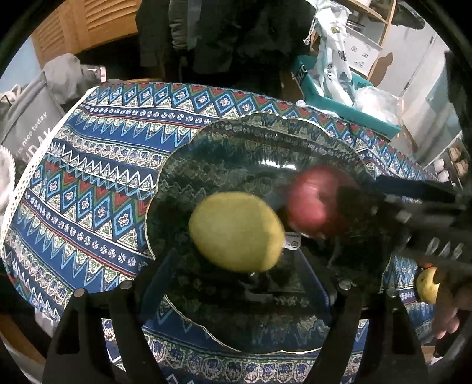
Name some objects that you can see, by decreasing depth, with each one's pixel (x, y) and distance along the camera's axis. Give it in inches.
1. teal plastic basket: [302, 64], 15.4 in
2. yellow fruit: [237, 232], 5.0 in

